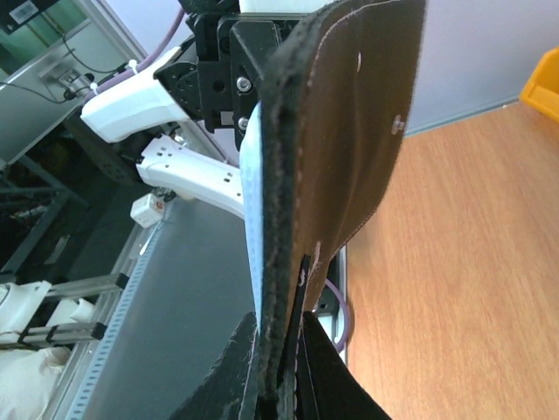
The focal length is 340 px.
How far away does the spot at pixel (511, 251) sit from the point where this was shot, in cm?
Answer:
41.0
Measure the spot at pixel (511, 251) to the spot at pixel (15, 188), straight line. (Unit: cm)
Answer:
371.3
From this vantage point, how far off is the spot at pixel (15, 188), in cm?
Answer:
303.2
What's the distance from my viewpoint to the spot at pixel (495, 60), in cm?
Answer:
58.0
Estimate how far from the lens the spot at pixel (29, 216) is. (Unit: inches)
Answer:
125.5
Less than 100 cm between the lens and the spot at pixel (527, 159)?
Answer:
Yep
